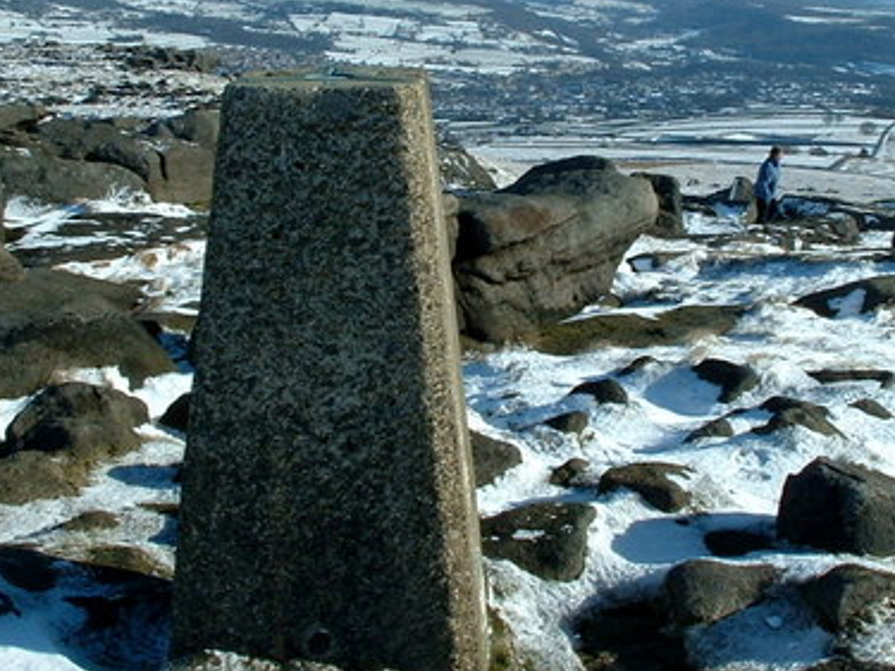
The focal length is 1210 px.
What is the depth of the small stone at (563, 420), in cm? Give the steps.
Edge pixels: (542, 422), (589, 422)
True size ≈ 35.9 cm
Apparent size = 589 − 542 = 47 px
Distance from the camera = focal length × true size / apparent size = 1210 × 35.9 / 47 = 924.2 cm
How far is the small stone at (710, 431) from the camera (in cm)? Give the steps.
Edge pixels: (685, 437), (734, 431)
True size ≈ 38.7 cm
Apparent size = √((734 − 685)² + (437 − 431)²) = 49 px
Distance from the camera = focal length × true size / apparent size = 1210 × 38.7 / 49 = 955.7 cm
